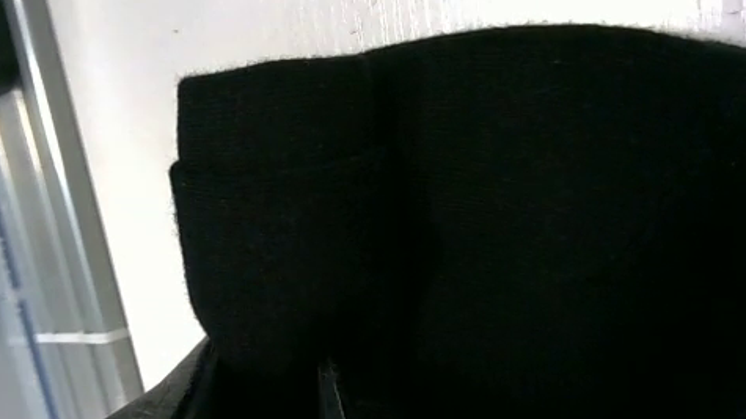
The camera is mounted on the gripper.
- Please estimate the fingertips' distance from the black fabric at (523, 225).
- 66 millimetres
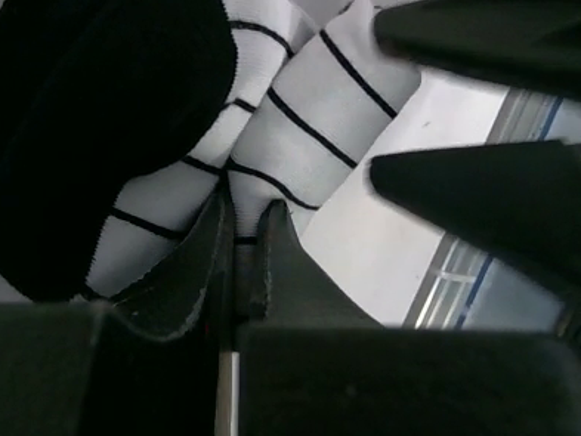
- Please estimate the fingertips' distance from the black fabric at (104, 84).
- 58 millimetres
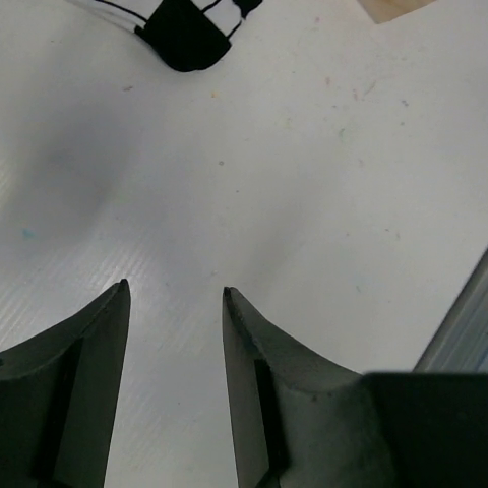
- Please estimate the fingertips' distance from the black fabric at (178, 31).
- 162 millimetres
